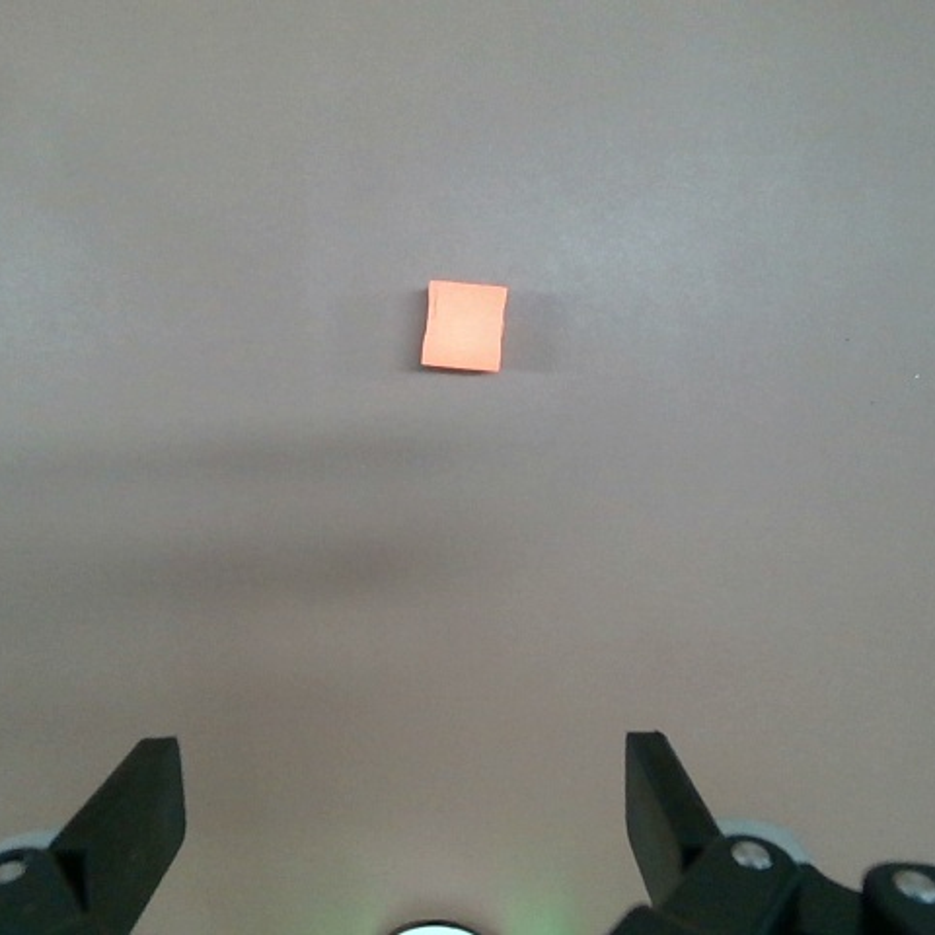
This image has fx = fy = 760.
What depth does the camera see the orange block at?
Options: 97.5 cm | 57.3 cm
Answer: 57.3 cm
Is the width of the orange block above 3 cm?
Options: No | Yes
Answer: Yes
